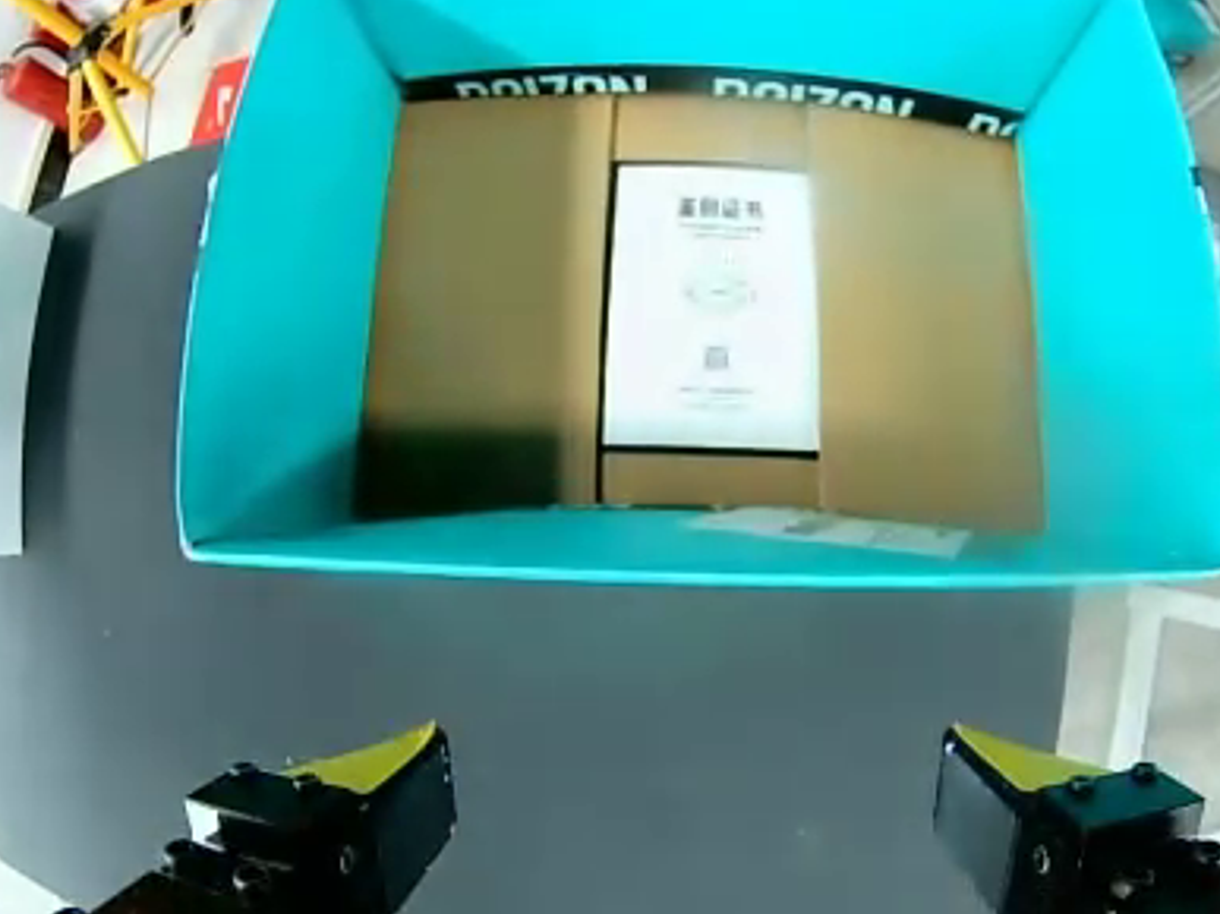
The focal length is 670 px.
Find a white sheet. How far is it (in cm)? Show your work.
Location: (714, 307)
Edges: (606, 310), (814, 310)
Apparent span = 814 − 606 = 208 px
Actual span ≈ 11.2 cm
Distance = focal length × actual span ÷ apparent span = 670 × 11.2 ÷ 208 = 36.1 cm
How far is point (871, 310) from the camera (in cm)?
34.6
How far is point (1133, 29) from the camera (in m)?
0.200
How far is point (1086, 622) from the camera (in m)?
0.372
